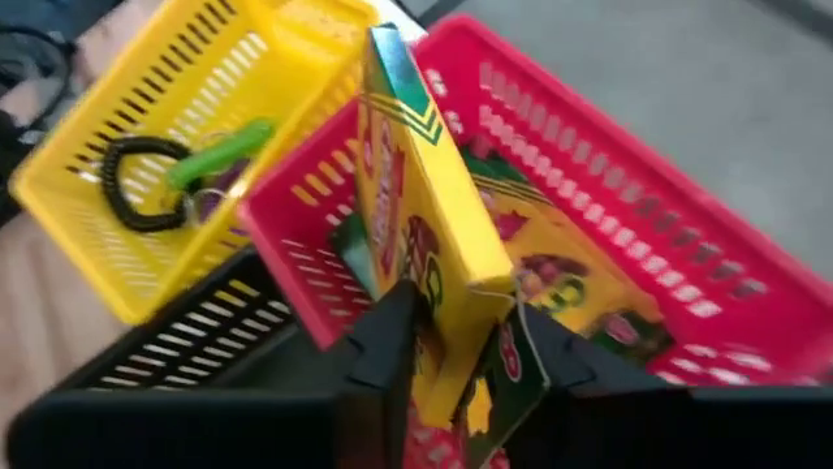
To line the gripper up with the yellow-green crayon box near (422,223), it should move 9 mm left and 26 mm up.
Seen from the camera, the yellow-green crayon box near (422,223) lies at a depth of 91 mm.
